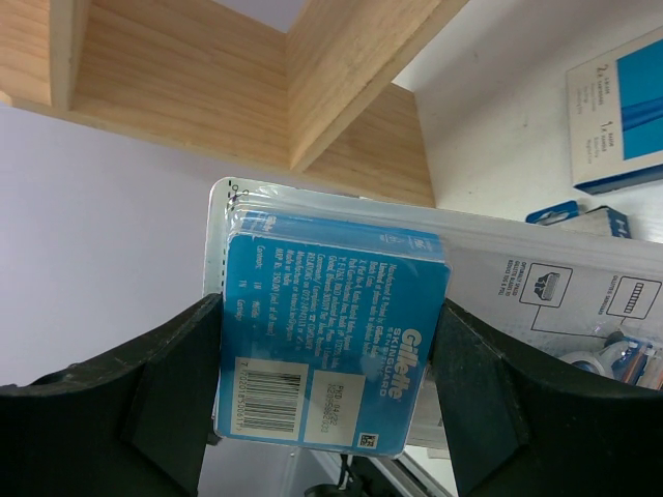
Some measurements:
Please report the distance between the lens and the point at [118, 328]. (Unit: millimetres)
578 millimetres.
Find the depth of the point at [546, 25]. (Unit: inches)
17.0 inches.
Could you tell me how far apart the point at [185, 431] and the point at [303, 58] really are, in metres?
0.423 metres.
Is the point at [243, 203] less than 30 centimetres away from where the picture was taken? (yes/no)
Yes.
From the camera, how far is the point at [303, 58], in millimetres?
443 millimetres.
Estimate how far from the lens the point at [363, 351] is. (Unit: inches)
5.1 inches.
